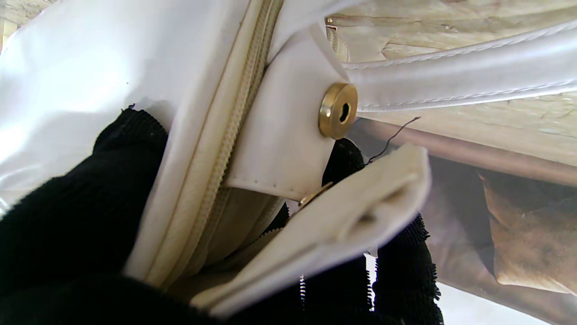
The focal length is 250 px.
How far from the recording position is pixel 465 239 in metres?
0.37

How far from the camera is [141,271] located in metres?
0.06

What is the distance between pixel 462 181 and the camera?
0.38 metres

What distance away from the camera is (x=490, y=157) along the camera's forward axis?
36.5 cm

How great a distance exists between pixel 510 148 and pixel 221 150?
16.75 inches

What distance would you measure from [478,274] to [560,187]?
16.4 centimetres

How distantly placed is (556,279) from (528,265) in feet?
0.12

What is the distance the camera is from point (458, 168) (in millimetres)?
378

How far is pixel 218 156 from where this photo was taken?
72 mm

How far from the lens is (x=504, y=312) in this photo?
1.125 ft

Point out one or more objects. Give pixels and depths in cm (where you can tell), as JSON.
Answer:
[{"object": "cream zipper", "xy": [227, 135], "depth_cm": 7.2}, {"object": "white strap", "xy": [460, 75]}, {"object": "brass rivet", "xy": [337, 110]}]

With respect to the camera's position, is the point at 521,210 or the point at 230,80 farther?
the point at 521,210

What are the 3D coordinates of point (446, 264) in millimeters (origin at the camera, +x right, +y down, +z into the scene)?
(247, 140, 368)

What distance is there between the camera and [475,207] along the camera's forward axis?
1.201 feet

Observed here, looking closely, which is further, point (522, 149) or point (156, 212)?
point (522, 149)

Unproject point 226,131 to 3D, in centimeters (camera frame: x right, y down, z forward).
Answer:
(-1.6, -1.2, 7.2)

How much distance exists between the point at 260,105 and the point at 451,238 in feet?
1.36
